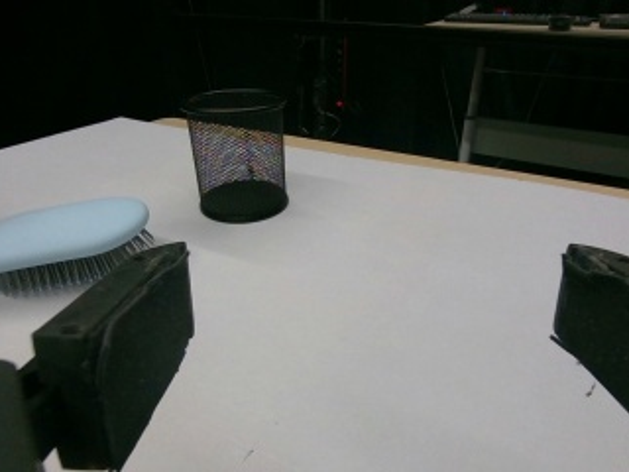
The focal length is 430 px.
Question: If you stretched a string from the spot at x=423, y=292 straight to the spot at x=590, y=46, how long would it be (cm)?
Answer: 100.8 cm.

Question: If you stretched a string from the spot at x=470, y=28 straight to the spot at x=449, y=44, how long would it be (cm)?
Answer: 6.3 cm.

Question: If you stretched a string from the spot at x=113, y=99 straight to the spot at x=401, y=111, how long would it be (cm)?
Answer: 123.6 cm.

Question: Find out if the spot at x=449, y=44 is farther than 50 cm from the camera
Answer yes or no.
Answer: Yes.

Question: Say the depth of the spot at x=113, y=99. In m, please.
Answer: 1.470 m.

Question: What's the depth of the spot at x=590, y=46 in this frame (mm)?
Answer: 963 mm.

